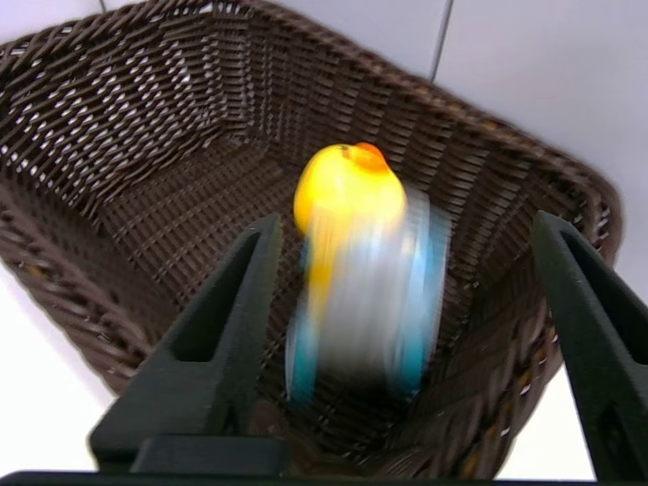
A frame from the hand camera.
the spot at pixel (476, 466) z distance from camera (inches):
4.5
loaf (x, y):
Not in frame
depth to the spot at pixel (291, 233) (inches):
11.6
